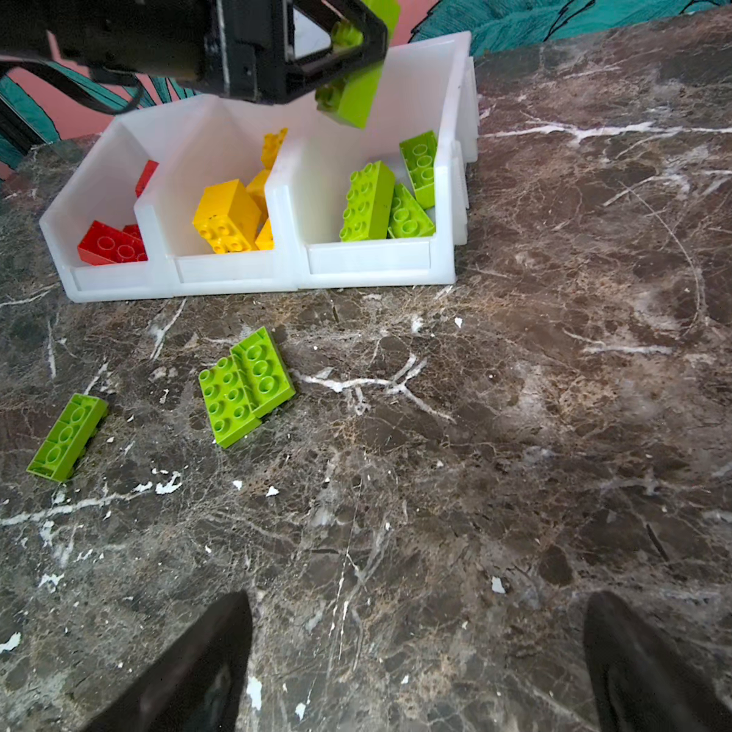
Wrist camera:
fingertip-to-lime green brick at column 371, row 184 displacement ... 2.8 cm left, then 7.0 cm up, then 28.2 cm forward
